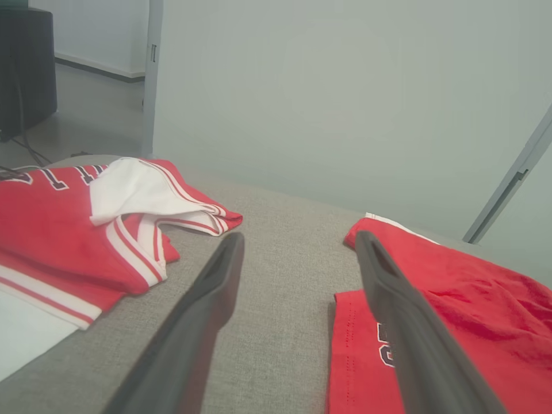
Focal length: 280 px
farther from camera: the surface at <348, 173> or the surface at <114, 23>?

surface at <114, 23>

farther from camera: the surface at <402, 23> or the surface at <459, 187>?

surface at <459, 187>

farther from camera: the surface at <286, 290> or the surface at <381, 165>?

surface at <381, 165>

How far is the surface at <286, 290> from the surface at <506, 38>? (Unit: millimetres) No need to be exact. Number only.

751

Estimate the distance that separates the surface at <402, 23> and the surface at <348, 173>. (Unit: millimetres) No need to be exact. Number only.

364

